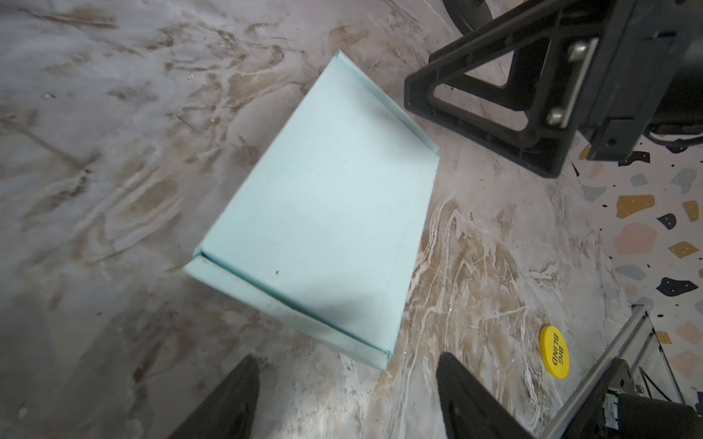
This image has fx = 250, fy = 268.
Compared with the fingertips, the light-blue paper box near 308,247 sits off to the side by 1.7 centimetres left.
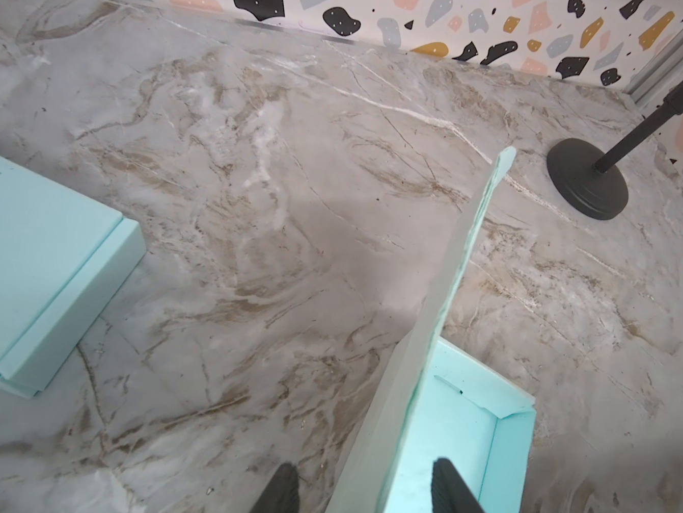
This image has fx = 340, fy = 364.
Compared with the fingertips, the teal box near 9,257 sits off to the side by 19.0 centimetres left.
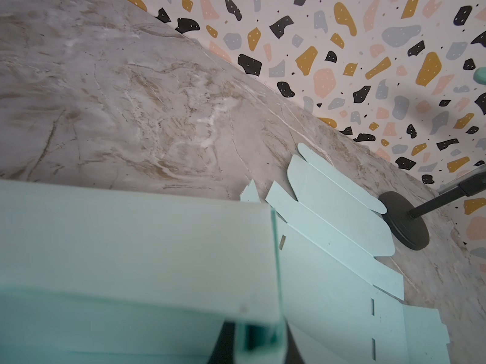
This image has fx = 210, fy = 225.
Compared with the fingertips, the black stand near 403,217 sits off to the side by 28.3 centimetres right.
